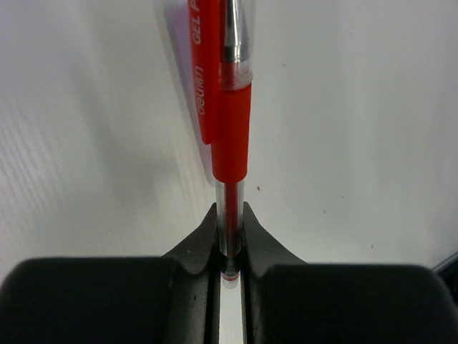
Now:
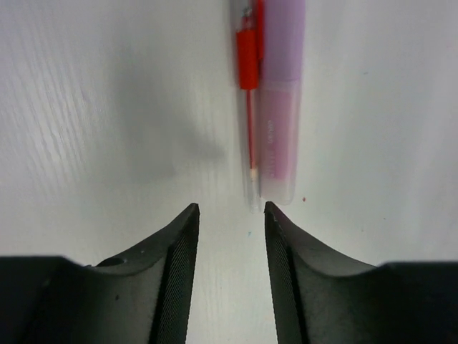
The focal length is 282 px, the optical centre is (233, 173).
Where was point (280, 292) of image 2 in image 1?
on the gripper
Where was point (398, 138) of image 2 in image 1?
[337, 122]
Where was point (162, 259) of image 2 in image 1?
on the gripper
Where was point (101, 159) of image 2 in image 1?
[54, 175]
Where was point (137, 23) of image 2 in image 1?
[69, 45]
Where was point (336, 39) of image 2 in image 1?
[256, 41]
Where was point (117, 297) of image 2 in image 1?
on the gripper
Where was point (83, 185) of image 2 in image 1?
[38, 204]
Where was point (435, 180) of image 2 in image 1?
[382, 157]
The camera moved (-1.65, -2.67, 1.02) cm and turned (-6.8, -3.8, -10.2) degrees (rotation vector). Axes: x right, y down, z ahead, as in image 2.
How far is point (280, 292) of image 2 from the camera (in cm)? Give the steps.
Same point in image 1: it moves with the camera, so can't triangulate
Estimated depth ≈ 10.0 cm
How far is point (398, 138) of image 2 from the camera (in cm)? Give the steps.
Same point in image 1: (337, 122)
Lens distortion: small
Without the rotation = (337, 122) rotated by (6.8, 3.8, 10.2) degrees = (373, 107)
Shift in y = 107 − 138 = -31 px
Pixels from centre = 107 − 173 = -66 px
Depth = (focal length × move down − pixels from centre × move ahead) / shift = (282 × (-2.67) − (-66) × 1.02) / (-31) = (-752.94 − (-67.32)) / (-31) = -685.62 / (-31) = 22.1 cm
